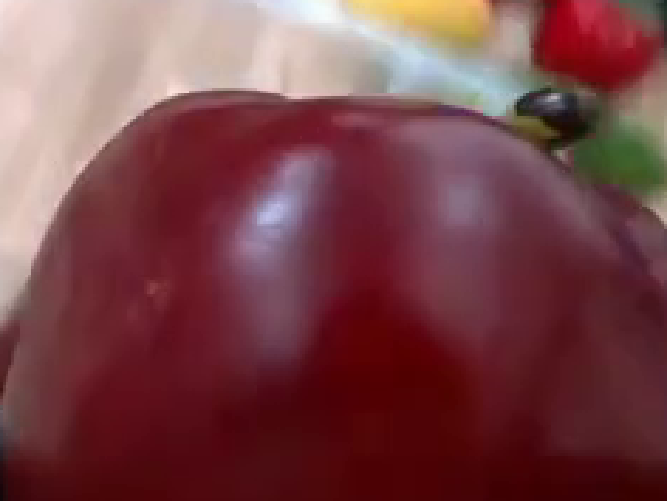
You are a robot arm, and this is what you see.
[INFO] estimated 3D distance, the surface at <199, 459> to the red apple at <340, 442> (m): 0.011
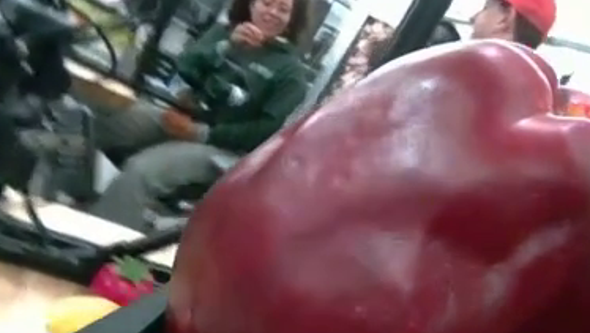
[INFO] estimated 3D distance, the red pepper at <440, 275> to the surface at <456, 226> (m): 0.006
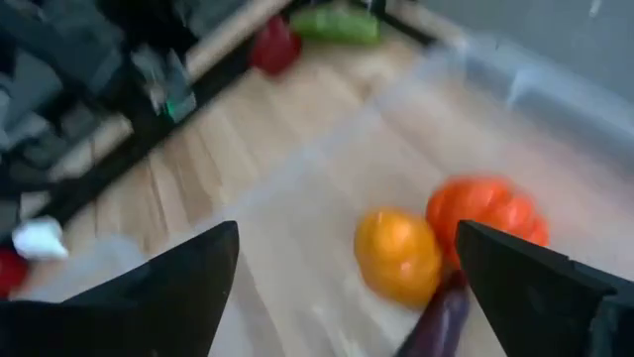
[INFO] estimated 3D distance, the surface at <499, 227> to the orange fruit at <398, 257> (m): 0.067
